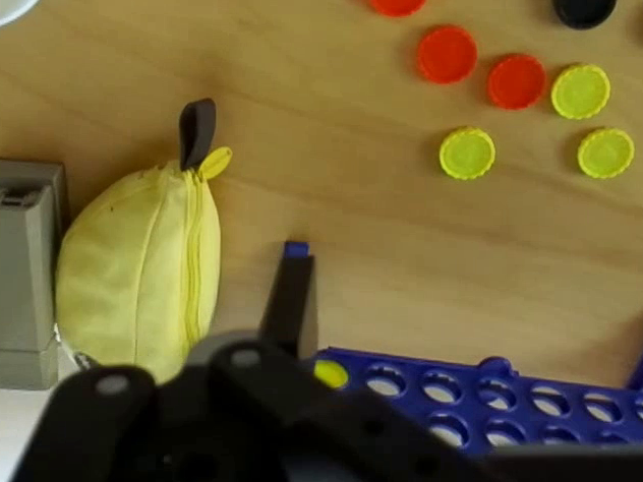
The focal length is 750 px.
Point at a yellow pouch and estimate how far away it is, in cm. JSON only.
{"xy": [141, 267], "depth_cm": 41.6}
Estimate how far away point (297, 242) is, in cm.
46.5
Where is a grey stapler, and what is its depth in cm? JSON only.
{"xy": [20, 288], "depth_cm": 42.0}
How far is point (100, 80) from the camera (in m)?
0.404
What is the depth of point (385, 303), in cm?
49.7
